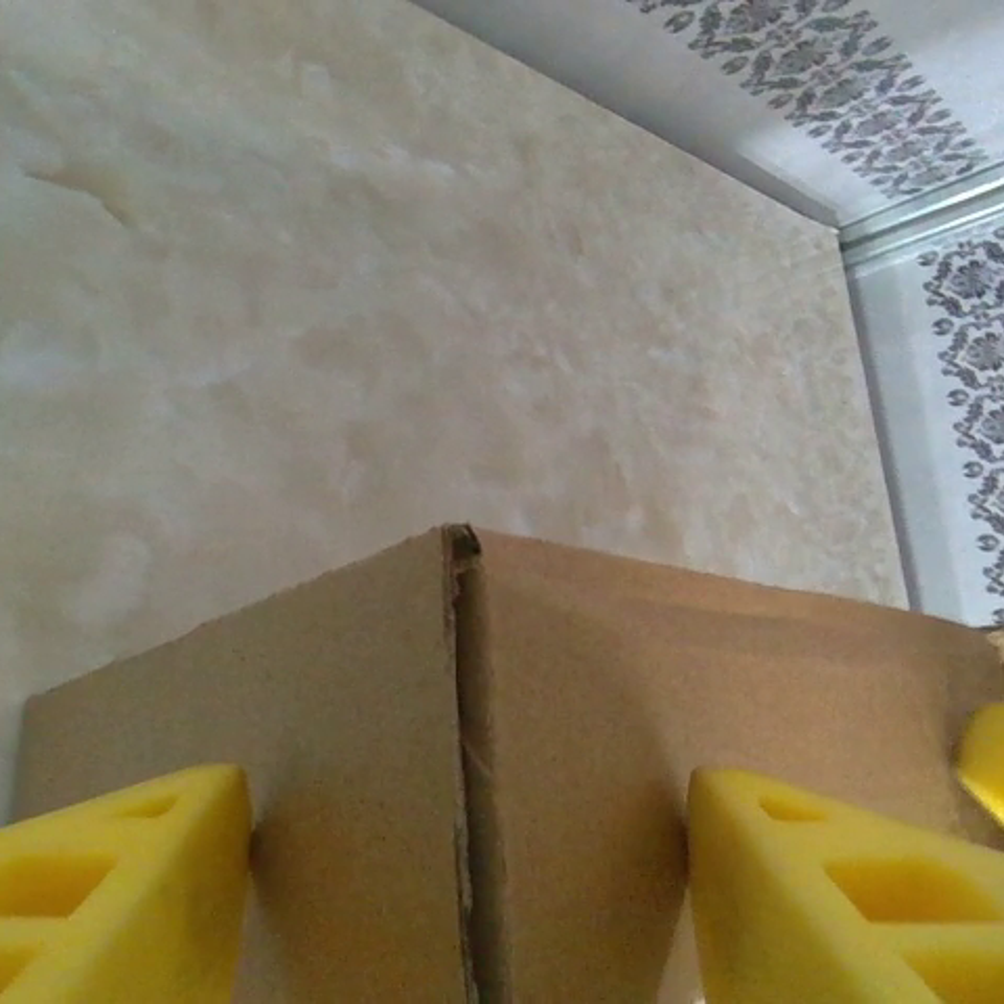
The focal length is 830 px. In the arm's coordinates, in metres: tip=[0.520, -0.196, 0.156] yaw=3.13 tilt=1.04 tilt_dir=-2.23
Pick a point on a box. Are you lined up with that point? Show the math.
Box: pixel (599, 691)
Going straight down, the gripper lands at: (465, 809)
Gap right in the picture ≈ 0.003 m
Gap up in the picture ≈ 0.013 m
Picture right, in the arm's axes = (cos(yaw), sin(yaw)) = (cos(3.13), sin(3.13)) = (-1.000, 0.012)
Picture up, in the arm's axes = (-sin(yaw), cos(yaw)) = (-0.012, -1.000)
Move = gap right × picture right + gap up × picture up = 0.003 × (-1.000, 0.012) + 0.013 × (-0.012, -1.000) = (-0.003, -0.013) m
New position = tip + move = (0.520, -0.196) + (-0.003, -0.013) = (0.517, -0.209) m
Distance to move = √((-0.003)² + (-0.013)²) = 0.013 m
Lined up (within 0.02 m)? 0.013 < 0.02, so yes
